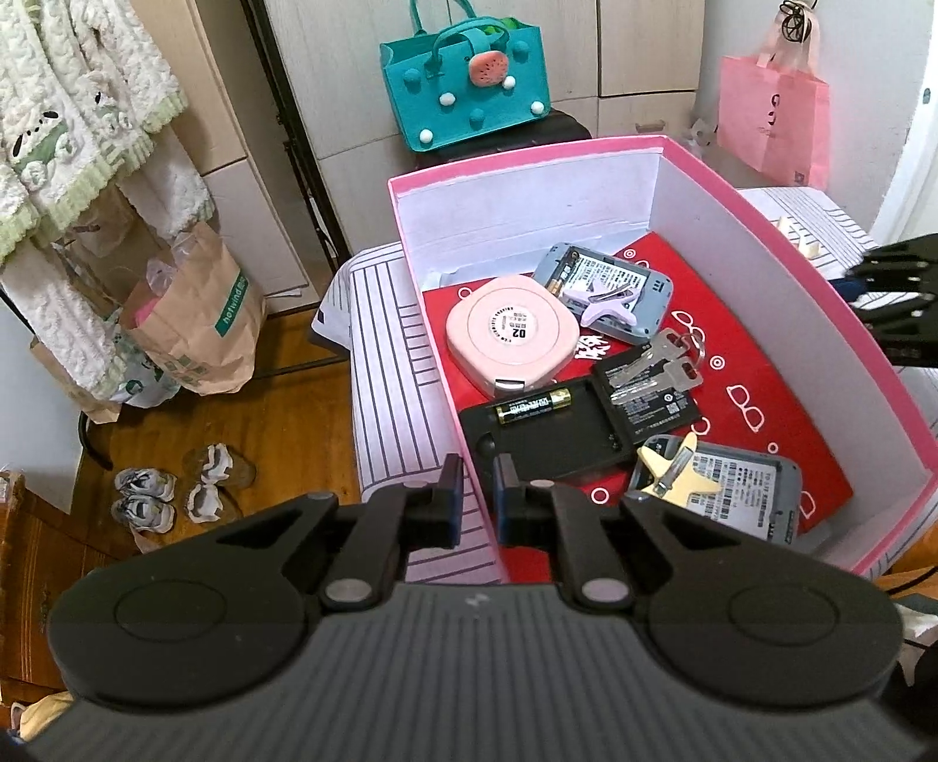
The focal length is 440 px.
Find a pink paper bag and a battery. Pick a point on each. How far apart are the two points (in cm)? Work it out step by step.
Pink paper bag: pixel (773, 101), depth: about 68.5 cm
Battery: pixel (532, 405), depth: about 25.0 cm
Offset across the image: about 88.1 cm
Depth offset = 68.5 - 25.0 = 43.5 cm
Straight-line distance = sqrt(offset across the image^2 + depth offset^2) = sqrt(88.1^2 + 43.5^2) = 98.3 cm
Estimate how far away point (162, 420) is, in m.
1.116
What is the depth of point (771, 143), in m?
0.738
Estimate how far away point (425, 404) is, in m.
0.290
